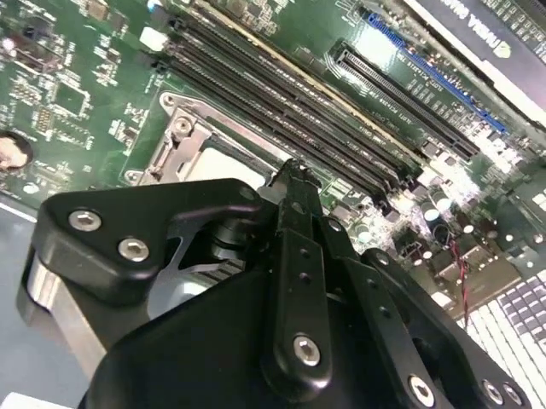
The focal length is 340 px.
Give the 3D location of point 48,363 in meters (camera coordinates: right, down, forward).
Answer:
(-0.114, 0.082, 0.171)

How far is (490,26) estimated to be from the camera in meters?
0.088

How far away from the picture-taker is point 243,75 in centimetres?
16.4

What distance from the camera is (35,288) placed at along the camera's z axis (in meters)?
0.073

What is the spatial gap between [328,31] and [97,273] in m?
0.140

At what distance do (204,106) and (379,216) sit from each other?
123 mm

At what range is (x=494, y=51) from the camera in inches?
3.59

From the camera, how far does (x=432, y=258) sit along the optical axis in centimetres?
22.6

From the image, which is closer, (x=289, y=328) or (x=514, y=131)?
(x=289, y=328)

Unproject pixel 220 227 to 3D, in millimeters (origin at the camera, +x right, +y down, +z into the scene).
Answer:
(-16, 7, 105)

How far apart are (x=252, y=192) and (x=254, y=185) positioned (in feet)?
0.265

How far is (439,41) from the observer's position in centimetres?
9.4

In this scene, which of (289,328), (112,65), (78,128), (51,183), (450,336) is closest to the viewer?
(289,328)

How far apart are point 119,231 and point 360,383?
0.060m

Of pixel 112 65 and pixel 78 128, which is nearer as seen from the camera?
pixel 112 65

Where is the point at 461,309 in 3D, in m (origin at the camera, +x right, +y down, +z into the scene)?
(0.118, 0.067, 0.209)

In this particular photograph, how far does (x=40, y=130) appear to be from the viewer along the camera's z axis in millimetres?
190

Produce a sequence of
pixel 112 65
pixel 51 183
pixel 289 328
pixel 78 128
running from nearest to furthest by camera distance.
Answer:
pixel 289 328 → pixel 112 65 → pixel 78 128 → pixel 51 183

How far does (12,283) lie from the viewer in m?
0.188

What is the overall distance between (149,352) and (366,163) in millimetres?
155

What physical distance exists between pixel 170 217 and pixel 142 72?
115 mm

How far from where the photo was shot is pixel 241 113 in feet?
0.574

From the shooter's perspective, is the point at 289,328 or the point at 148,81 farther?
the point at 148,81
